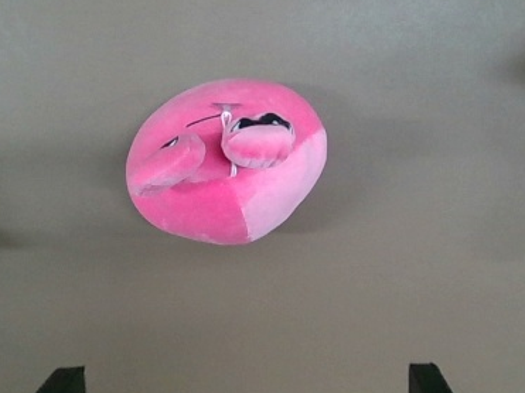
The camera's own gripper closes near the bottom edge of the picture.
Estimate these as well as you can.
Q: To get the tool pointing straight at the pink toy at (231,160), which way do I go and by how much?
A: left: 0.026 m, then up: 0.043 m
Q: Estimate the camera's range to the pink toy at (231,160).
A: about 0.404 m
